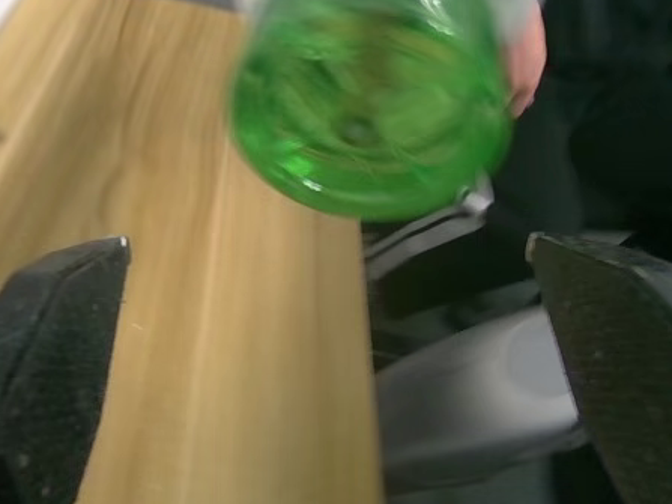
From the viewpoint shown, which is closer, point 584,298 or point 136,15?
point 584,298

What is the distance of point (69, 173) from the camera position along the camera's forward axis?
0.370m

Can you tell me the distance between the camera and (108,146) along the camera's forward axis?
0.395 metres

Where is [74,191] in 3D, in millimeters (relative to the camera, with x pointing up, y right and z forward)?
(38, -166, 363)

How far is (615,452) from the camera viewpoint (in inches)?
3.29

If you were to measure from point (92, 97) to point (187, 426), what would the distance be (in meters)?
0.262

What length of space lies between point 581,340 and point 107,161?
35.9 cm

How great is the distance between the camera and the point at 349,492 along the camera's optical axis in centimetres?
29.7

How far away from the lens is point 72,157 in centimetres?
37.9

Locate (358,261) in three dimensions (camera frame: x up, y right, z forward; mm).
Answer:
(-5, 14, 398)

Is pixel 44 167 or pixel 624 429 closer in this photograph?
pixel 624 429

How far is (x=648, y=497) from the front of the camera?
0.254 feet

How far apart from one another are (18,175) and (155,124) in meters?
0.105

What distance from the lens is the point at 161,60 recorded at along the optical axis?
0.474 metres

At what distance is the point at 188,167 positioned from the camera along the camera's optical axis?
1.328 ft

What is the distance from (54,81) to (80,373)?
16.19 inches

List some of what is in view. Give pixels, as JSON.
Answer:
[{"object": "green bottle", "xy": [370, 74]}]

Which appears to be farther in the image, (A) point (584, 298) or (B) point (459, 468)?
(B) point (459, 468)
